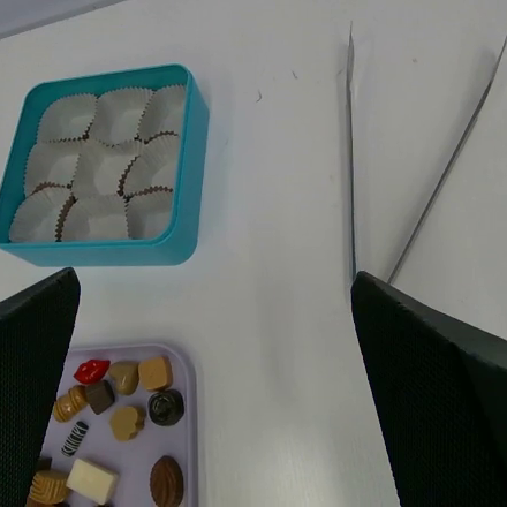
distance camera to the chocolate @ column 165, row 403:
34.9 cm.
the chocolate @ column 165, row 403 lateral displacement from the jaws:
Left 4.1 cm.
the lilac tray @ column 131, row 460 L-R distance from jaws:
Left 6.8 cm.
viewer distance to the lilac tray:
35.3 cm.
